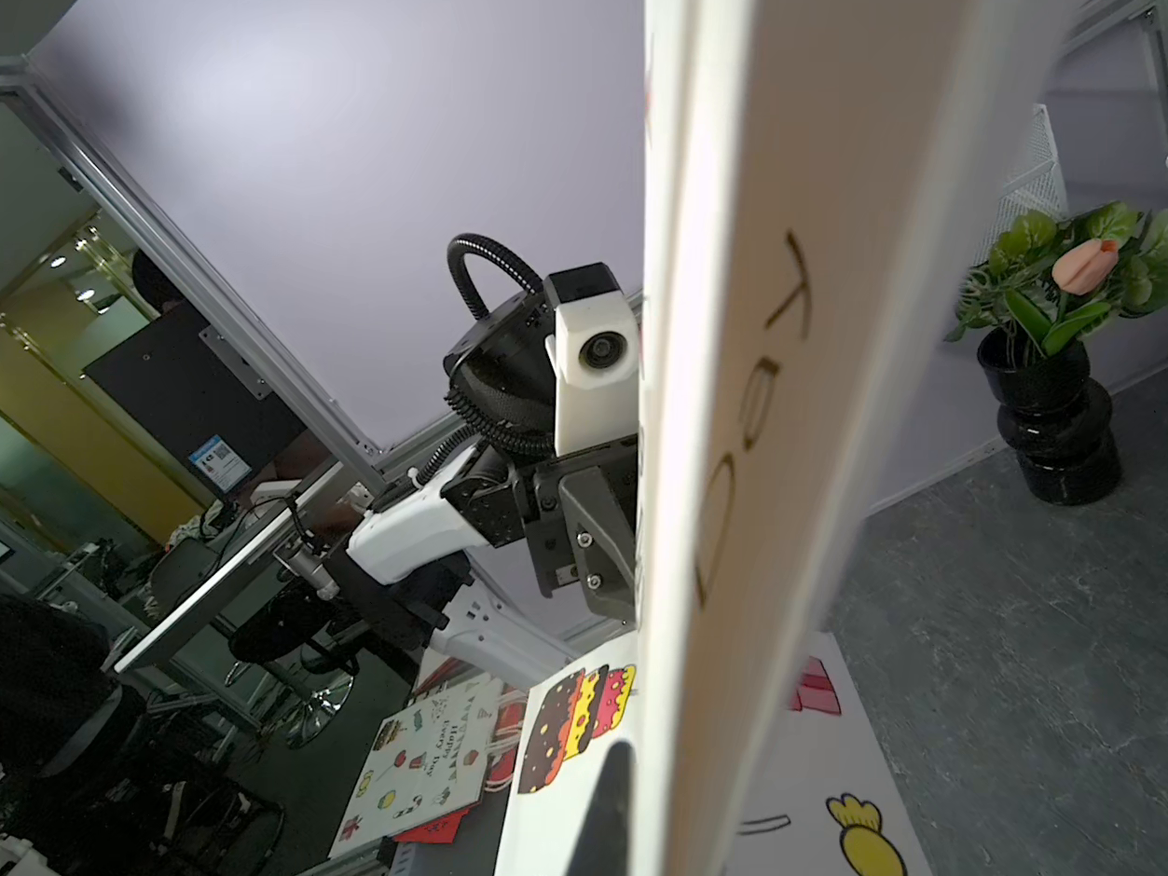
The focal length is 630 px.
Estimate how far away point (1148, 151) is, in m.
0.675
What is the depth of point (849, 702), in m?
0.159
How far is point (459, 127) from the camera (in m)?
0.675
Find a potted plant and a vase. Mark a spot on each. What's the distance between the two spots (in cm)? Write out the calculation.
Potted plant: pixel (1087, 269), depth ≈ 49.5 cm
Vase: pixel (1055, 409), depth ≈ 62.3 cm
Difference in the image plane ≈ 11.6 cm
Depth difference = 62.3 - 49.5 = 12.8 cm
Total distance = √(difference in the image plane² + depth difference²) = √(11.6² + 12.8²) = 17.3 cm
